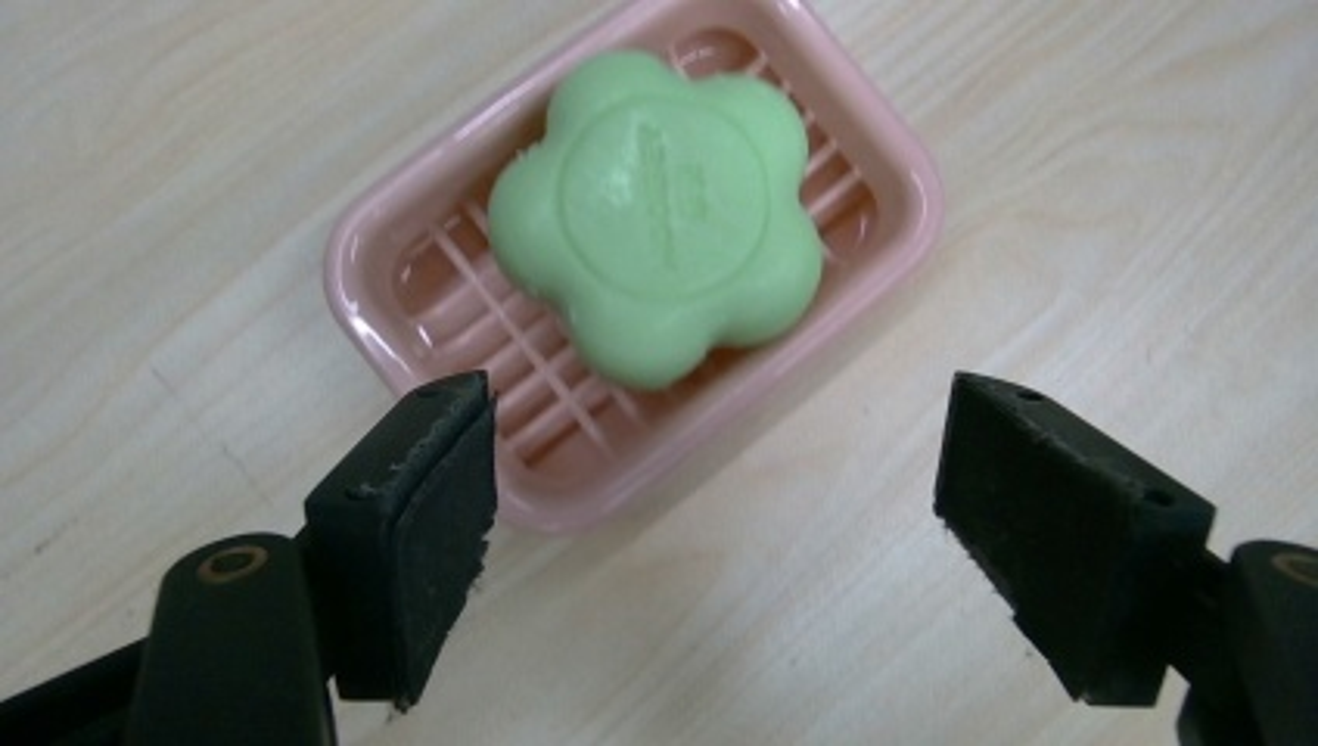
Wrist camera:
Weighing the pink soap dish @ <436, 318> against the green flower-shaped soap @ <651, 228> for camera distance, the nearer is the green flower-shaped soap.
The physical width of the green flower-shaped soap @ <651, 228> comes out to 60 mm.
